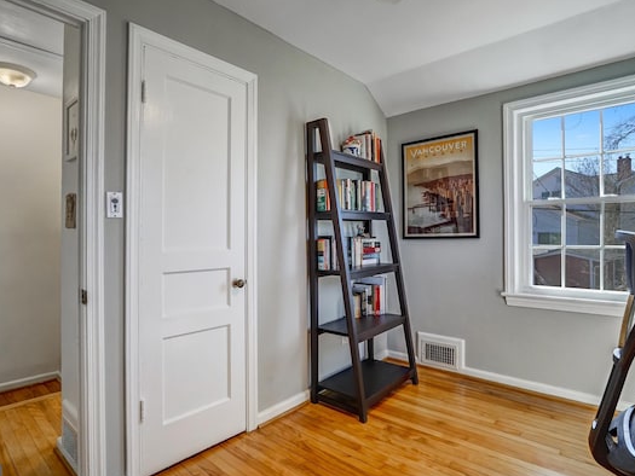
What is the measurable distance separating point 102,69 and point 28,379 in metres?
2.55

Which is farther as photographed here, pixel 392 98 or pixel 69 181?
pixel 392 98

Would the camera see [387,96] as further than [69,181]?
Yes

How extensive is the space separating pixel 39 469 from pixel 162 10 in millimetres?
2307

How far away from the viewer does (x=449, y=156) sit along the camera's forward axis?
9.99 feet

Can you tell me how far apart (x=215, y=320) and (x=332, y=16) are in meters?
1.89

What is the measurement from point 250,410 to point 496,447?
1.36 m

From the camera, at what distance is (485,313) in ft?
9.52

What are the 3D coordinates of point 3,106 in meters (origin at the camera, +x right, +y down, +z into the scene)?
(-2.35, -0.98, 2.62)

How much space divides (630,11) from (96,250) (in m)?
3.06

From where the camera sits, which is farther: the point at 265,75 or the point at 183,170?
the point at 265,75

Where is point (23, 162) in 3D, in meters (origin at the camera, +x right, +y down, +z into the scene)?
(-2.27, -0.58, 2.72)

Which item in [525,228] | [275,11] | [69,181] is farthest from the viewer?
[525,228]

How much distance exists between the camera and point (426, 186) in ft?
10.4

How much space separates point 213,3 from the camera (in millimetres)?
1944

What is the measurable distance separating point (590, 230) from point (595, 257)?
192mm

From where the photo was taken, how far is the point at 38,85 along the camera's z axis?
103 inches

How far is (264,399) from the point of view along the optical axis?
7.33ft

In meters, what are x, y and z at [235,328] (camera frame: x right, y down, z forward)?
(-0.47, 0.51, 2.06)

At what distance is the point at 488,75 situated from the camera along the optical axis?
2718mm

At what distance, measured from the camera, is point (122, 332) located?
5.26ft

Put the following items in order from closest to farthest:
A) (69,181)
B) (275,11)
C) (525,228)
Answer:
(69,181)
(275,11)
(525,228)

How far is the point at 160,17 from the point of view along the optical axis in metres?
1.72
